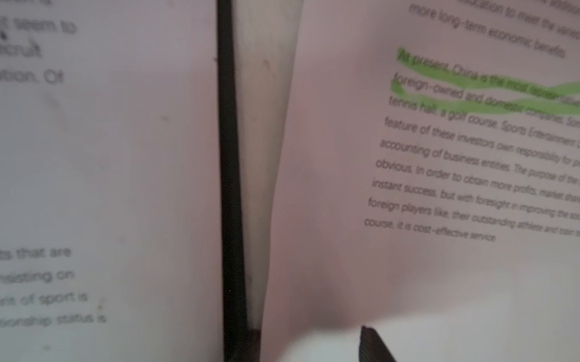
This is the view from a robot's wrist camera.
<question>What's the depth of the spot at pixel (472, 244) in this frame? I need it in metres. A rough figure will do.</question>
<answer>Approximately 0.10 m</answer>
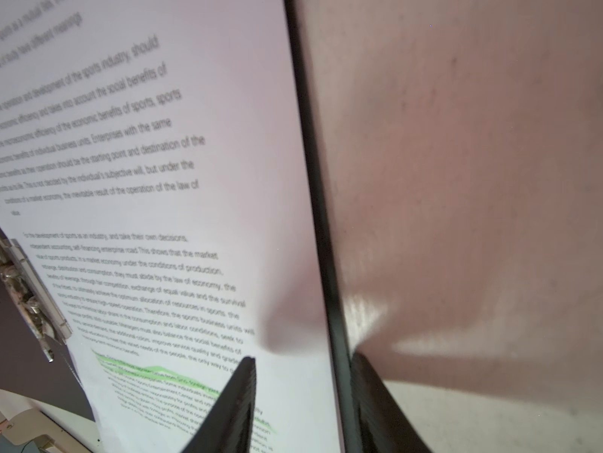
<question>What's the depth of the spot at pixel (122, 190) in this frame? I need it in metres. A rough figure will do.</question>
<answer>Approximately 0.10 m</answer>
